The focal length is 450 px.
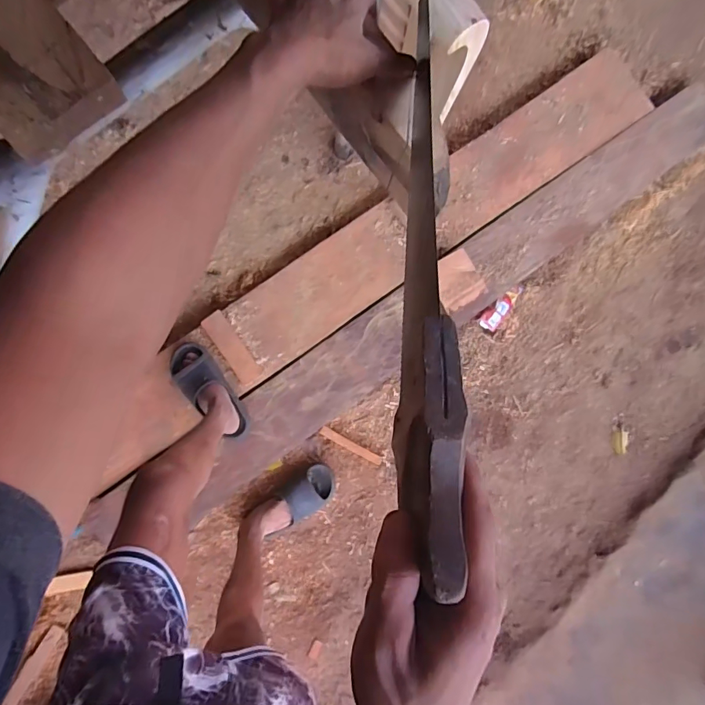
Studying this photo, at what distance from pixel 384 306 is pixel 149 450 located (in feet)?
2.379

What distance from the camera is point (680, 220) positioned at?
1.407 meters

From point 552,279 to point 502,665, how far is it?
3.594 ft

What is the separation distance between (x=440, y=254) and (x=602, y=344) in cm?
56.1

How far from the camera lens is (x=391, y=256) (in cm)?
125.4

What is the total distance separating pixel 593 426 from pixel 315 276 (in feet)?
3.016

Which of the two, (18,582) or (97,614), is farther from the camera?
(97,614)

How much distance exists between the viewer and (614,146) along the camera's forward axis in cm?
132.3

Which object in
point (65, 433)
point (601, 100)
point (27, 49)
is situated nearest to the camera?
point (65, 433)

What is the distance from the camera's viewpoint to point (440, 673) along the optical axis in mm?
207

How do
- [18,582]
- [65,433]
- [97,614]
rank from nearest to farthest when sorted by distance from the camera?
[18,582], [65,433], [97,614]

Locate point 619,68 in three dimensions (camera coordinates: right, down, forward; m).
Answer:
(0.818, -0.871, 1.368)

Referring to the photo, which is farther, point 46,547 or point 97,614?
point 97,614

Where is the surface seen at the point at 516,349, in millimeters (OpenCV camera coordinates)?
(489, -9, 1331)

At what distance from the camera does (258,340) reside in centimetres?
121.1

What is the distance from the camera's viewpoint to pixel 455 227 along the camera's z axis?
1.274 m

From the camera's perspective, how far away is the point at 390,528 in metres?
0.234

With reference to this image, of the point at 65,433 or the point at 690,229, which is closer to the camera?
the point at 65,433

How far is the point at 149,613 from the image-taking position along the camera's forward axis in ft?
1.769

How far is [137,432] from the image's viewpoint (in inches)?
44.73

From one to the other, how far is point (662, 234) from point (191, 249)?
5.222ft

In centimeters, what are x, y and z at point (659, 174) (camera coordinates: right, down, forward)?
(92.4, -53.5, 134.5)

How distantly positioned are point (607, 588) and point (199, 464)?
112.9cm
